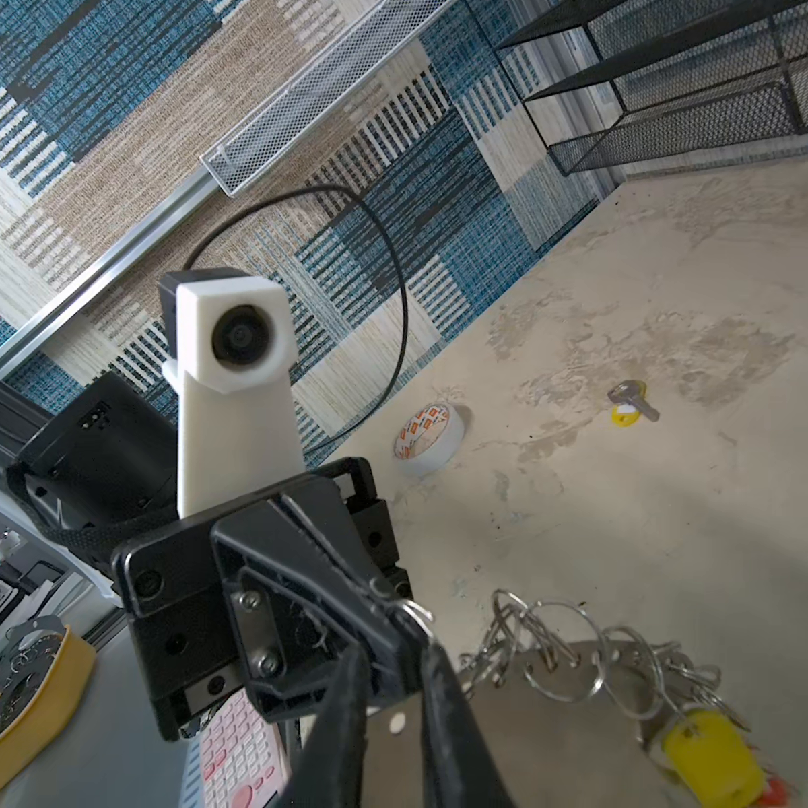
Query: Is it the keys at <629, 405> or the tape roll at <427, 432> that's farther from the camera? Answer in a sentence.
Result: Of the keys at <629, 405> and the tape roll at <427, 432>, the more distant from the viewpoint is the tape roll.
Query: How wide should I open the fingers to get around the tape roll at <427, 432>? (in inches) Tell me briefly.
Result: The tape roll at <427, 432> is approximately 3.4in in width.
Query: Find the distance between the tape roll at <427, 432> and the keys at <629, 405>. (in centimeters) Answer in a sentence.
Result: In the real scene, the tape roll at <427, 432> and the keys at <629, 405> are separated by 21.7cm, point to point.
